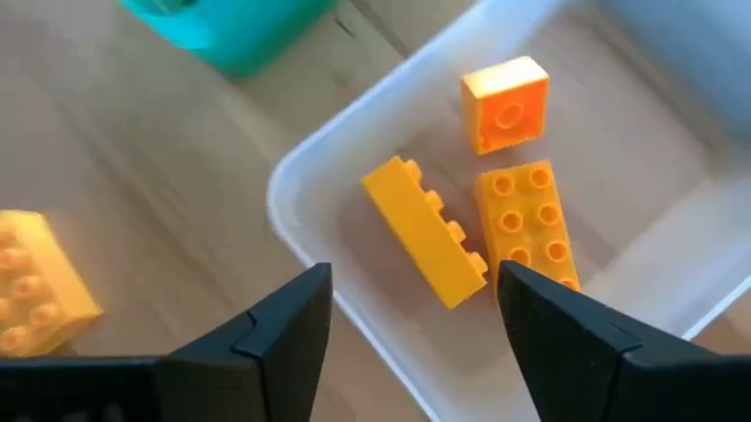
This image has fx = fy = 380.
If this photo were printed on thin paper and viewed through the back against a light, would the studded orange block at (48, 305) appear to the left or right of the yellow brick at (452, 269)?
(a) right
(b) left

(a)

From the camera's view, which side of the yellow brick at (452, 269) should you push, left or right, to slide it toward the studded orange block at (48, 305)?
(a) right
(b) left

(a)

